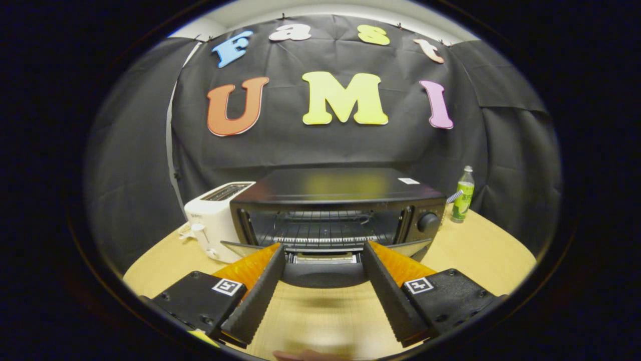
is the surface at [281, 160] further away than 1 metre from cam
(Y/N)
N.
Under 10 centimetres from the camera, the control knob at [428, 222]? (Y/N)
N.
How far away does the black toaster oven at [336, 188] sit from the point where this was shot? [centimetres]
Looks like 25.6 centimetres.
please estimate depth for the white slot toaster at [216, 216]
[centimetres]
Approximately 24.7 centimetres.
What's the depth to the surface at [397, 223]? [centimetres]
Approximately 23.6 centimetres.
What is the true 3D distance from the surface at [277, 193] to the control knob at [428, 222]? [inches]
That's roughly 9.2 inches.
